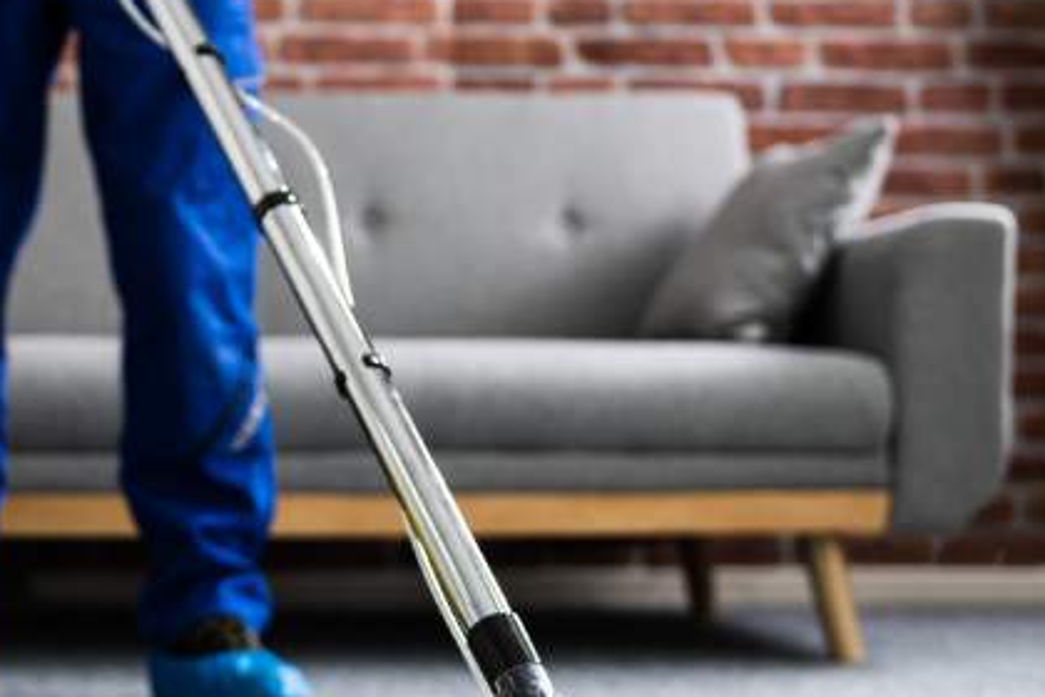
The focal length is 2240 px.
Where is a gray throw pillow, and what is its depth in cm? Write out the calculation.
Location: (772, 240)
Edge pixels: (670, 339), (891, 120)
Size in pixels = √((891 − 670)² + (339 − 120)²) = 311 px
Actual size ≈ 46.0 cm
Depth = focal length × actual size / size in pixels = 2240 × 46.0 / 311 = 331.3 cm
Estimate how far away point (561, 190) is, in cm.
380.9
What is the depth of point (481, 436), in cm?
303.4
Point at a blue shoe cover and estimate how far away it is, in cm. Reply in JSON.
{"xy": [230, 688], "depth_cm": 244.6}
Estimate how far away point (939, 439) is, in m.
3.06
